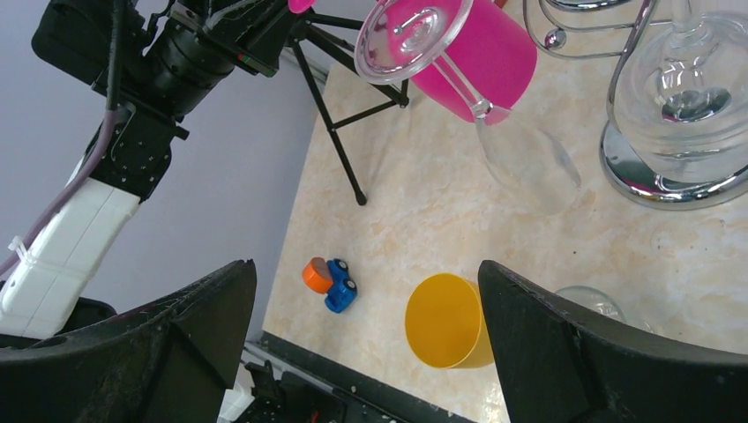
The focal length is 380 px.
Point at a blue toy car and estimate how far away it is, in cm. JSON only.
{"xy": [325, 275], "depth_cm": 66.9}
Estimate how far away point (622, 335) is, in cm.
7.7
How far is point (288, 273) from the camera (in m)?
0.86
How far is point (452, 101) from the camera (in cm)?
28.1
